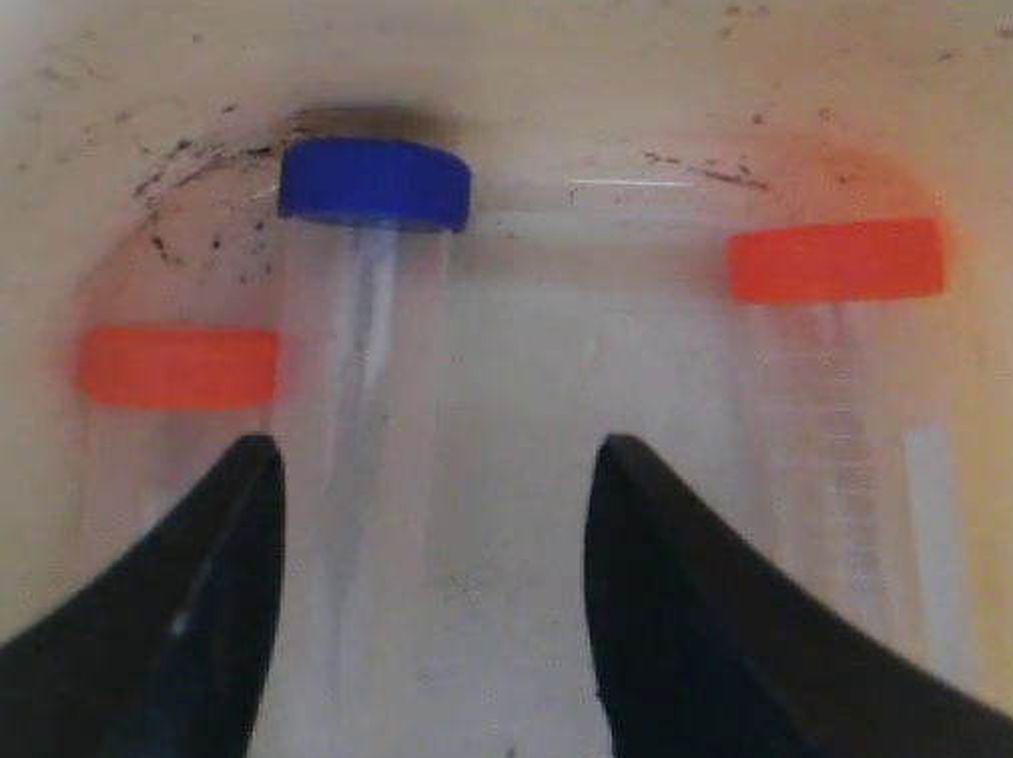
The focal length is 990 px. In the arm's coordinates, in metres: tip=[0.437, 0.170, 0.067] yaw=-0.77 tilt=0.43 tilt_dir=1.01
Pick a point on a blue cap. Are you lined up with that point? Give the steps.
Blue cap: pixel (406, 185)
Where the gripper would land: (469, 437)
Error right in the picture: about -0.010 m
Error up in the picture: about 0.045 m
Picture right, in the arm's axes = (cos(yaw), sin(yaw)) = (cos(-0.77), sin(-0.77)) = (0.718, -0.696)
Picture up, in the arm's axes = (-sin(yaw), cos(yaw)) = (0.696, 0.718)
Move = error right * picture right + error up * picture up = -0.010 * (0.718, -0.696) + 0.045 * (0.696, 0.718) = (0.024, 0.039) m
Target = tip + move = (0.437, 0.170) + (0.024, 0.039) = (0.461, 0.209) m
Distance to move = sqrt(0.024^2 + 0.039^2) = 0.046 m
Lined up (within 0.02 m)? 0.046 >= 0.02, so no
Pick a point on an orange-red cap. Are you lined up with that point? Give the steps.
Orange-red cap: pixel (871, 257)
Where the gripper would land: (469, 437)
Error right in the picture: about 0.068 m
Error up in the picture: about 0.034 m
Picture right, in the arm's axes = (cos(yaw), sin(yaw)) = (cos(-0.77), sin(-0.77)) = (0.718, -0.696)
Picture up, in the arm's axes = (-sin(yaw), cos(yaw)) = (0.696, 0.718)
Move = error right * picture right + error up * picture up = 0.068 * (0.718, -0.696) + 0.034 * (0.696, 0.718) = (0.072, -0.023) m
Target = tip + move = (0.437, 0.170) + (0.072, -0.023) = (0.509, 0.147) m
Distance to move = sqrt(0.072^2 + (-0.023)^2) = 0.076 m
Lined up (within 0.02 m)? 0.076 >= 0.02, so no
